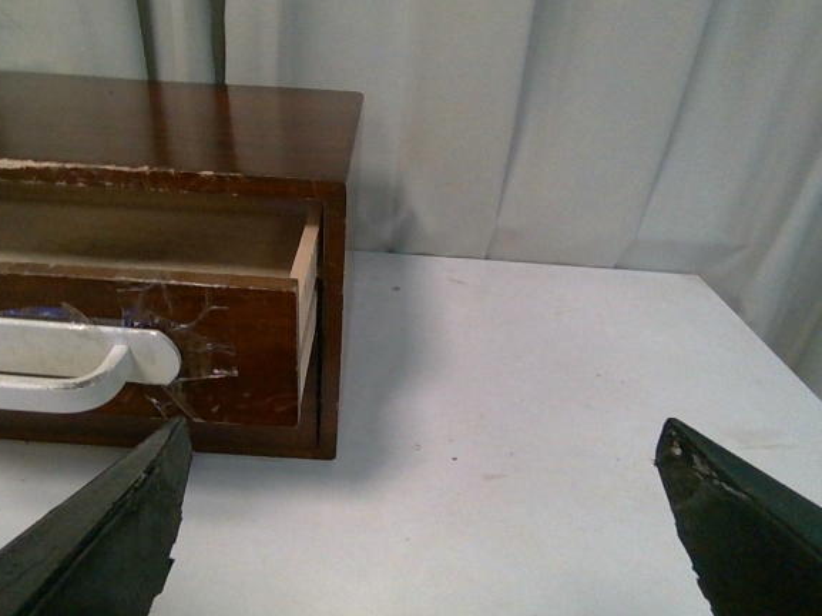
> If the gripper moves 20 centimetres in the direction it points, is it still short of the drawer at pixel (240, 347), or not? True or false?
False.
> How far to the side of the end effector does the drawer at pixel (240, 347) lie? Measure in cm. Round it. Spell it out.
Left by six centimetres.
